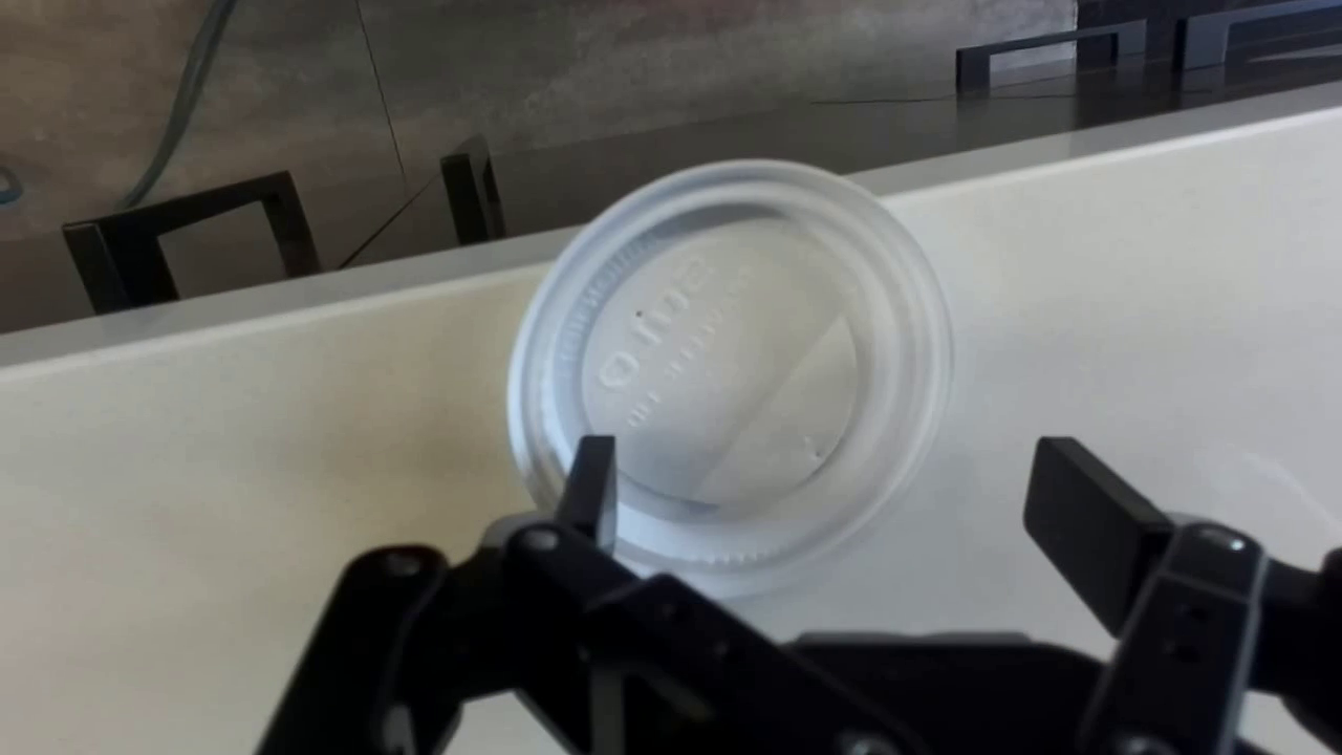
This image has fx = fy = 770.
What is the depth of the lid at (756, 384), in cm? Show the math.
True span ≈ 8.8 cm
Edge pixels: (562, 254), (906, 485)
Span in the image = √((906 − 562)² + (485 − 254)²) = 414 px
Depth = focal length × true span / span in the image = 770 × 8.8 / 414 = 16.4 cm
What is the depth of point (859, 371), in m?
0.169
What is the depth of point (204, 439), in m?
0.150
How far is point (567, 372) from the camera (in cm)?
15.9
